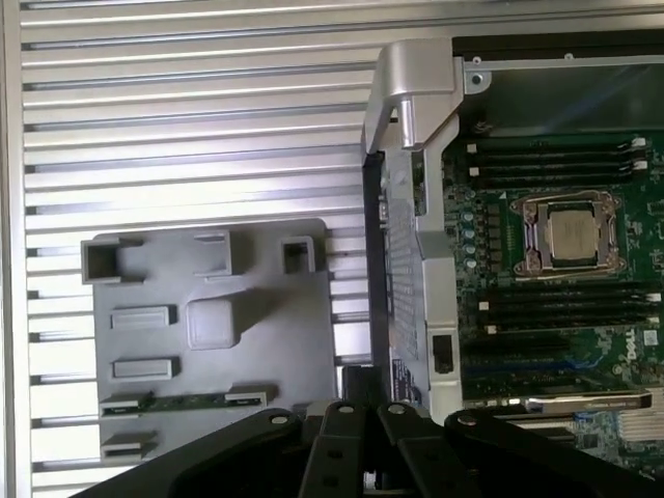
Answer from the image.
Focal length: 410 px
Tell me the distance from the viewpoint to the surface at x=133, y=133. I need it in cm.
From the lens, the surface at x=133, y=133 is about 39.2 centimetres away.

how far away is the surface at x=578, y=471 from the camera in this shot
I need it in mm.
The surface at x=578, y=471 lies at roughly 80 millimetres from the camera.

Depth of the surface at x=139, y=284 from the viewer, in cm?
Along the camera's viewing axis, the surface at x=139, y=284 is 37.5 centimetres out.

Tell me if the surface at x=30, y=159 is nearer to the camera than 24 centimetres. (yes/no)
no

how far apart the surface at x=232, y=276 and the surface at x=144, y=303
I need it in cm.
The real-world distance between the surface at x=232, y=276 and the surface at x=144, y=303 is approximately 8.6 centimetres.

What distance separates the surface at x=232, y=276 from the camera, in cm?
From where the picture was taken, the surface at x=232, y=276 is about 37.1 centimetres away.

